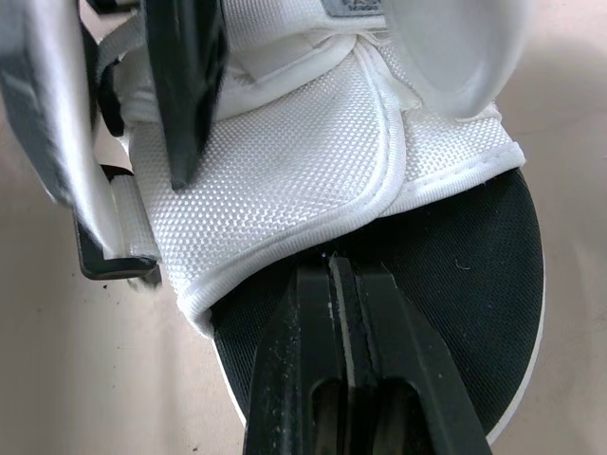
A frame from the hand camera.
Q1. What's the camera depth reading for the black footbed @ x=474, y=275?
(A) 1.5 inches
(B) 0.9 inches
(C) 2.4 inches
(D) 3.8 inches
A1. (D) 3.8 inches

Q2. Hey, which is nearer the camera, the spot at pixel x=261, y=13 or the spot at pixel x=72, y=75?
(A) the spot at pixel x=261, y=13
(B) the spot at pixel x=72, y=75
A2. (B) the spot at pixel x=72, y=75

Q3. Can you tell me which is farther away, the spot at pixel x=328, y=154 or the spot at pixel x=56, y=71?
(A) the spot at pixel x=56, y=71
(B) the spot at pixel x=328, y=154
A3. (B) the spot at pixel x=328, y=154

Q4. Kindly provide the distance between the black footbed @ x=474, y=275 and the spot at pixel x=328, y=154.
(A) 1.1 inches
(B) 2.0 inches
A4. (B) 2.0 inches

Q5. If I'm looking through this camera, how far away is the spot at pixel x=579, y=432?
(A) 5.4 inches
(B) 3.3 inches
(C) 9.0 inches
(D) 14.8 inches
A5. (B) 3.3 inches

Q6. Give me the range from the camera to the spot at pixel x=331, y=237.
(A) 2.1 inches
(B) 3.6 inches
A6. (B) 3.6 inches

